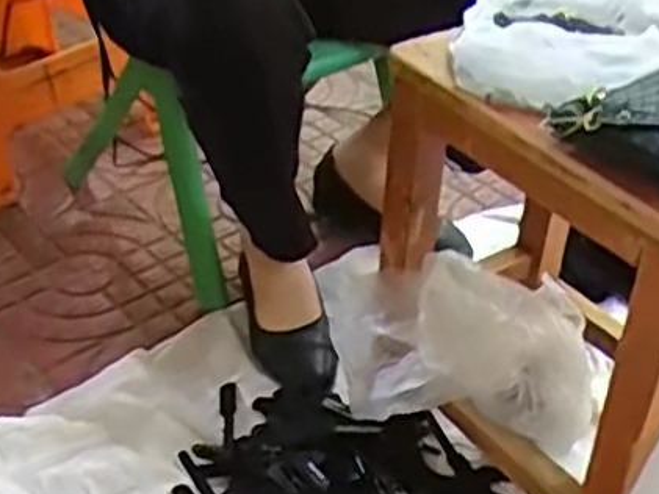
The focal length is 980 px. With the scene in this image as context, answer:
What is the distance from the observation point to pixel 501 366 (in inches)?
30.55

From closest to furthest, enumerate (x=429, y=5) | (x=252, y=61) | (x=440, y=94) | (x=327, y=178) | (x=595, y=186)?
(x=595, y=186), (x=440, y=94), (x=252, y=61), (x=429, y=5), (x=327, y=178)

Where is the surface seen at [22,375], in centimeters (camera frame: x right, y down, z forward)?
(-32.9, 13.9, 104.8)

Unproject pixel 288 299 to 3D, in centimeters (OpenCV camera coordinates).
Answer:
(-4.2, 5.5, 101.8)

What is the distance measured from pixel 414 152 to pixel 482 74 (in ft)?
0.35

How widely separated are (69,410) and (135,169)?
469 mm

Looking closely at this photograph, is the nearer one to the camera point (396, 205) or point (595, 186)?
point (595, 186)

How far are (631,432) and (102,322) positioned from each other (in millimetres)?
628

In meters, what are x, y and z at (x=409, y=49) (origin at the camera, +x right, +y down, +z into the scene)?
(0.061, -0.151, 0.765)

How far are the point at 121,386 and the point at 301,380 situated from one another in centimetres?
18.1

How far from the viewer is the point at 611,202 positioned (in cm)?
61.5

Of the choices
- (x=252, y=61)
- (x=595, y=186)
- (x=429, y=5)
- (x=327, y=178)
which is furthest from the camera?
(x=327, y=178)

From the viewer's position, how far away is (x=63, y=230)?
1.23 m

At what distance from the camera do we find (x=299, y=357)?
1.01 meters

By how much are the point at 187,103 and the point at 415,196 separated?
0.686 ft

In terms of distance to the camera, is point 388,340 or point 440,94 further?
point 388,340

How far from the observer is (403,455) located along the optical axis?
89.1 cm

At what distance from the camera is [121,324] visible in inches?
43.52

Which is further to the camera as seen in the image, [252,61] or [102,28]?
[102,28]

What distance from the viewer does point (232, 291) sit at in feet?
3.81

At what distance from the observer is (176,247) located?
1198 millimetres

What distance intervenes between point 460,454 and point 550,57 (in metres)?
0.42

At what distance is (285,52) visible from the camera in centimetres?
83.6
